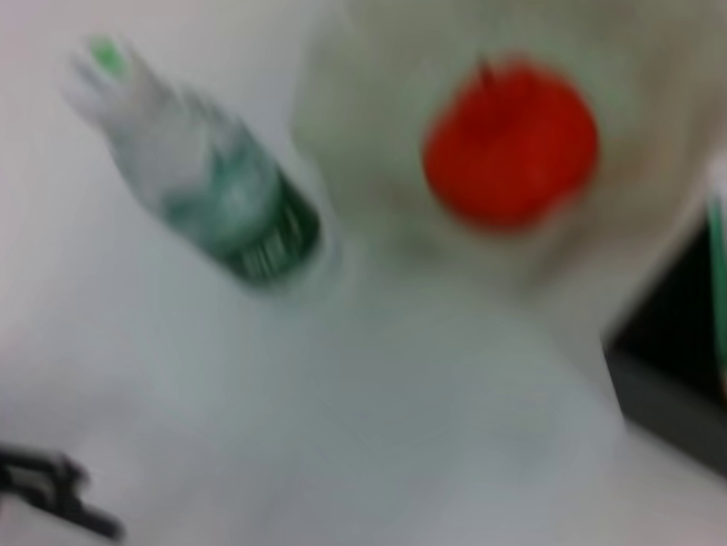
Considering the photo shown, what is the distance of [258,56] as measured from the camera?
525 mm

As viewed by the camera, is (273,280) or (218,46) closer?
(273,280)

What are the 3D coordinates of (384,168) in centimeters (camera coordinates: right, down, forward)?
(1.2, -5.7, 42.6)

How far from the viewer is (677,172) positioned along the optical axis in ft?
1.189

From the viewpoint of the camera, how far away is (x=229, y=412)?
1.352 ft

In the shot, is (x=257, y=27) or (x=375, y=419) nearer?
(x=375, y=419)

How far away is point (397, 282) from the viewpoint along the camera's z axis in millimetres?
411

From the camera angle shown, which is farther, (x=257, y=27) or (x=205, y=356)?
(x=257, y=27)

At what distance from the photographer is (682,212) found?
374 mm

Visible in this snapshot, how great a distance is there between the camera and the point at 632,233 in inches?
14.92

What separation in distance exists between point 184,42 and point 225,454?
0.986ft

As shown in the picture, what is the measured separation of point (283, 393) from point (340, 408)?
3.4 centimetres

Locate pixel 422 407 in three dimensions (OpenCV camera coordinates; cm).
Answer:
(2.8, 6.5, 37.6)

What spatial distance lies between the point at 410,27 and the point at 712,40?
0.164 metres

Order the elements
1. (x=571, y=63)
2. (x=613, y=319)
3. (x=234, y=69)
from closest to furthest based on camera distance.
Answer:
(x=613, y=319), (x=571, y=63), (x=234, y=69)

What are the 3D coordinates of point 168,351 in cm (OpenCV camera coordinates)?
(-10.9, 4.4, 44.3)

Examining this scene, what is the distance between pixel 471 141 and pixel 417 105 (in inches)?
3.63

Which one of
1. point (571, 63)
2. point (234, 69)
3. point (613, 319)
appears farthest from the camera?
point (234, 69)

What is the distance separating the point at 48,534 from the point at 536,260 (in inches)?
11.41

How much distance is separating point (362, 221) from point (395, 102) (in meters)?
0.083

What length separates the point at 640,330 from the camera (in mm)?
277

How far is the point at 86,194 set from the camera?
52.1cm

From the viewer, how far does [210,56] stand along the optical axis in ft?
1.776
